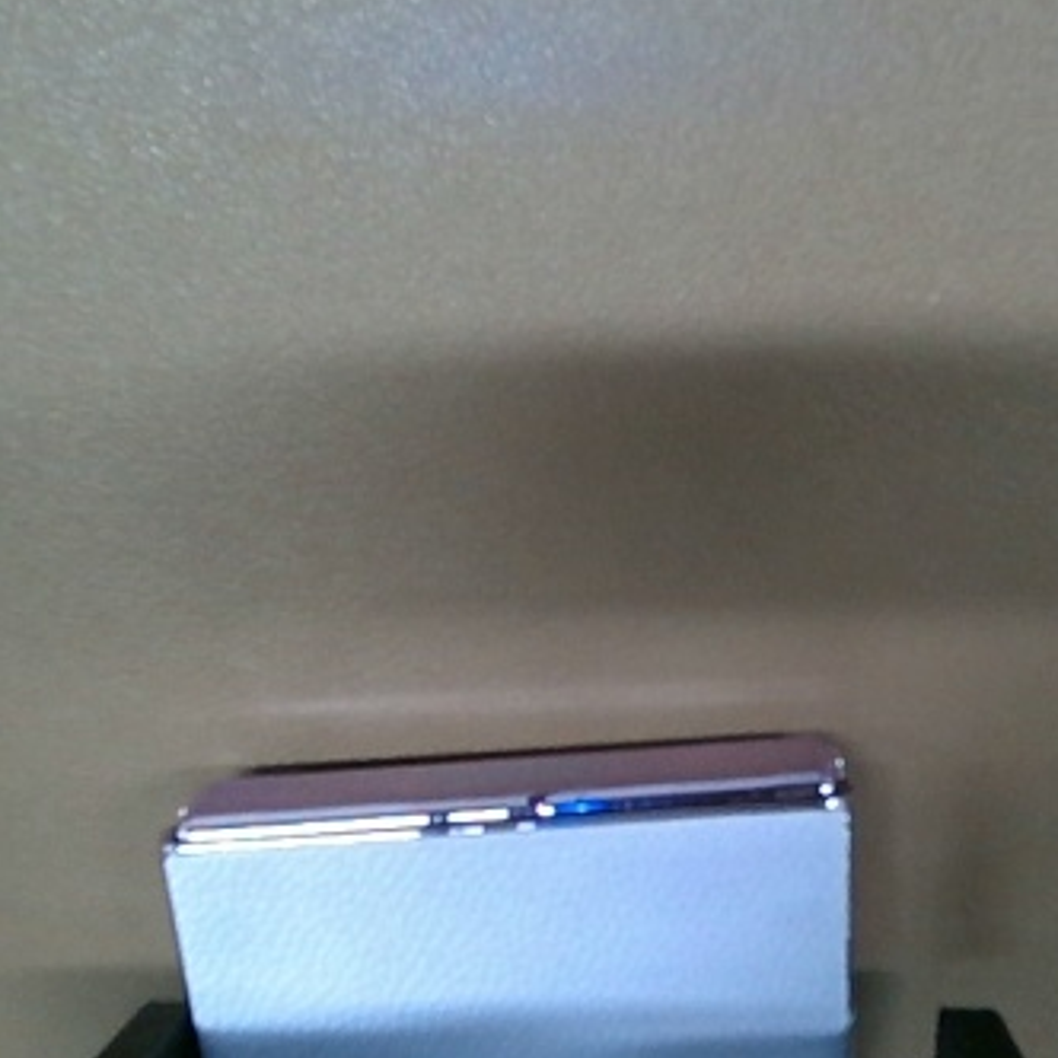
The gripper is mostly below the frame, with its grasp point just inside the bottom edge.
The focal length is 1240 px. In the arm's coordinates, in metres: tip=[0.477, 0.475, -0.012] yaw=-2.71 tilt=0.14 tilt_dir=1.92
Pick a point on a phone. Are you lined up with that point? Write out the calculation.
Phone: at (508, 1034)
Spot straight below the gripper: (586, 1040)
Gap right in the image ≈ -0.007 m
Gap up in the image ≈ 0.015 m
Image right, in the arm's axes = (cos(yaw), sin(yaw)) = (cos(-2.71), sin(-2.71)) = (-0.908, -0.418)
Image up, in the arm's axes = (-sin(yaw), cos(yaw)) = (0.418, -0.908)
Move = gap right × image right + gap up × image up = -0.007 × (-0.908, -0.418) + 0.015 × (0.418, -0.908) = (0.013, -0.011) m
Target = tip + move = (0.477, 0.475) + (0.013, -0.011) = (0.490, 0.464) m
Distance to move = √(0.013² + (-0.011)²) = 0.017 m
Lined up (within 0.02 m)? 0.017 < 0.02, so yes
